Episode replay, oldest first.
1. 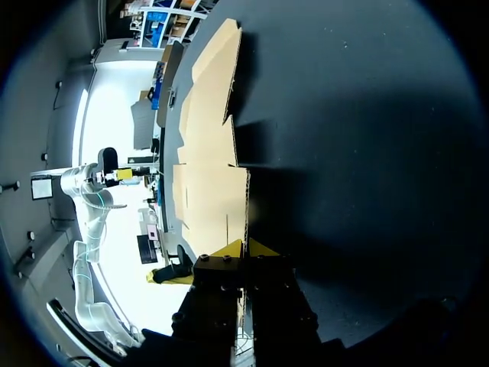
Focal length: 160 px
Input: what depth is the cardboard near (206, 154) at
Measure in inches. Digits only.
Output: 7.5
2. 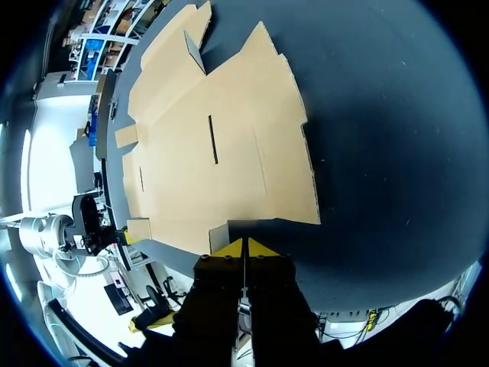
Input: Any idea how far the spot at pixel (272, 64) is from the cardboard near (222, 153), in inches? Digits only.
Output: 3.1
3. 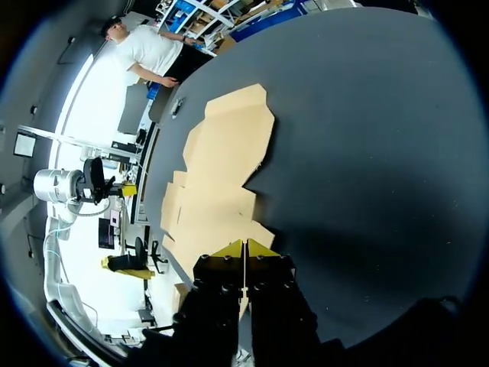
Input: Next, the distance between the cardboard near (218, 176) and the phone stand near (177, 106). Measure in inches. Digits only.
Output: 19.1
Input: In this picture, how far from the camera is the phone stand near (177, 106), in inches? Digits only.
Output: 22.4
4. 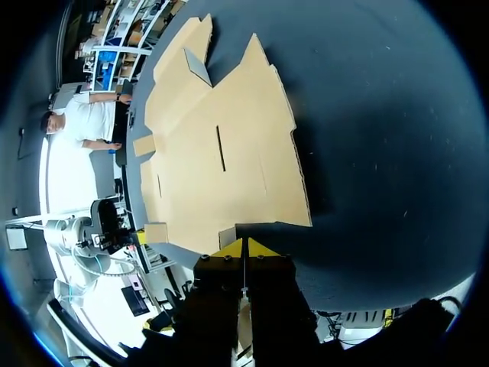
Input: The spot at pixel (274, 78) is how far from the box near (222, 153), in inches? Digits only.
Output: 3.3
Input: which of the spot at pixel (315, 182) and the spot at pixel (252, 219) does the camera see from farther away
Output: spot at pixel (252, 219)
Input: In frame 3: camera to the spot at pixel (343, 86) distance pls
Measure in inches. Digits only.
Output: 5.8
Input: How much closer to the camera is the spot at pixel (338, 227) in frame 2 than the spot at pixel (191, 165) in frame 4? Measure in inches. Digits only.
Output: 3.9
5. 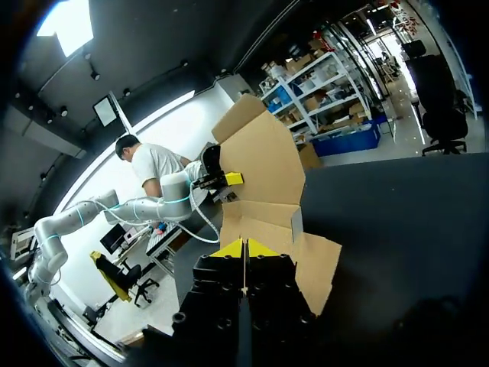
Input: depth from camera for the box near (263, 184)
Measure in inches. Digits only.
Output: 10.7
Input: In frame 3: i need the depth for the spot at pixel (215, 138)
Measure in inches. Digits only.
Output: 12.1
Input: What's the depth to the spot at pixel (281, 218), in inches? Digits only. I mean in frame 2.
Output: 4.0
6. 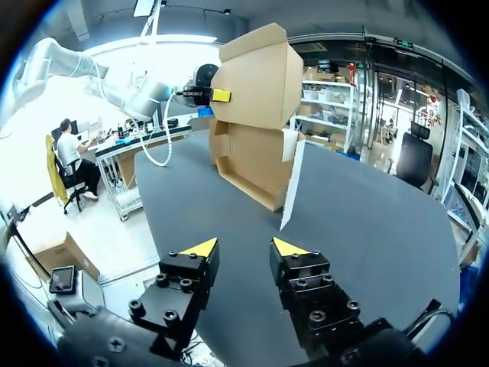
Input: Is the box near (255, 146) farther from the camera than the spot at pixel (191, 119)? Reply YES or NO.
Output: NO
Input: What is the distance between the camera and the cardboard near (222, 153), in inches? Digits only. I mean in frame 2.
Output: 5.0
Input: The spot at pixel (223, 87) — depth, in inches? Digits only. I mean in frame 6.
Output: 11.6
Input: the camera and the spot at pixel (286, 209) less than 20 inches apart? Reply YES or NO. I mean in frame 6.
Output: YES
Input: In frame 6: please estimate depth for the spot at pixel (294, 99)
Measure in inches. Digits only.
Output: 7.7
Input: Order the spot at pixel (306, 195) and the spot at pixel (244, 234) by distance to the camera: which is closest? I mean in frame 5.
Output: spot at pixel (244, 234)
